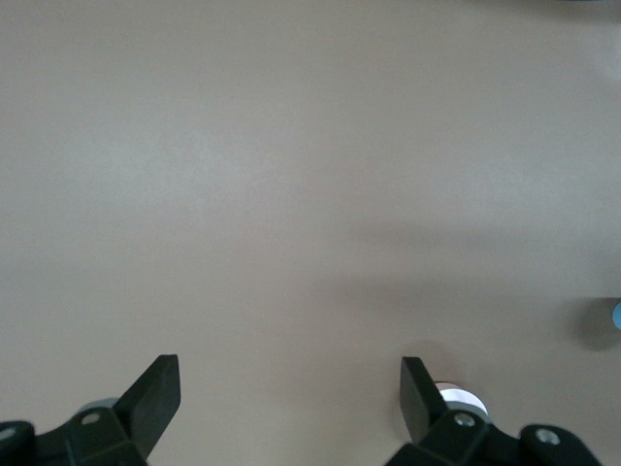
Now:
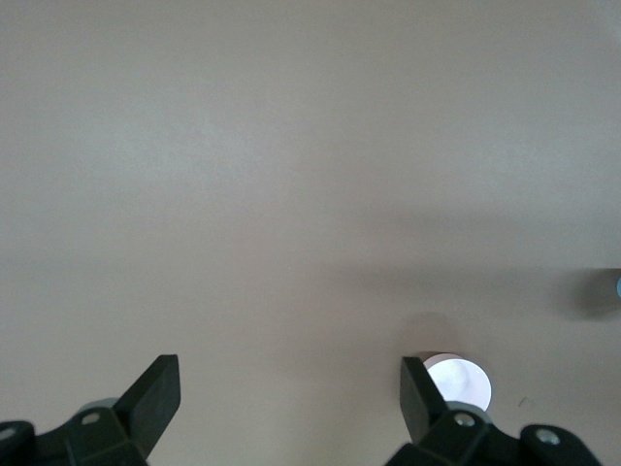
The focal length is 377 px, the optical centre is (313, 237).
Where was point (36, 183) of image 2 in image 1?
[30, 205]
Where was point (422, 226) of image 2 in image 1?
[419, 253]
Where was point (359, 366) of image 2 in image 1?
[355, 395]
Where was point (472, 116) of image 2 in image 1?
[468, 145]
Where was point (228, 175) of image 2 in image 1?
[225, 200]
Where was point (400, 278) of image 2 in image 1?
[396, 305]
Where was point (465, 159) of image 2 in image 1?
[461, 187]
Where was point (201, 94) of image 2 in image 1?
[199, 120]
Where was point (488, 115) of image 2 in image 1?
[484, 144]
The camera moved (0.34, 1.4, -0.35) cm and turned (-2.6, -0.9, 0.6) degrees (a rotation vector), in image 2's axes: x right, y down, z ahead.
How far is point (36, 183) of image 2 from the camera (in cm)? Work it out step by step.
Match in image 1: (30, 205)
Lens distortion: small
With the camera's turn undone = (30, 205) rotated by (2.6, 0.9, -0.6) degrees = (37, 191)
Shift in y = 191 − 183 = 8 px, too small to triangulate
Estimated depth ≈ 58.5 cm
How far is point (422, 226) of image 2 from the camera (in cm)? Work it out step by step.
Match in image 1: (419, 253)
Lens distortion: small
With the camera's turn undone = (419, 253) rotated by (2.6, 0.9, -0.6) degrees = (425, 235)
Shift in y = 235 − 226 = 9 px, too small to triangulate
Estimated depth ≈ 59.3 cm
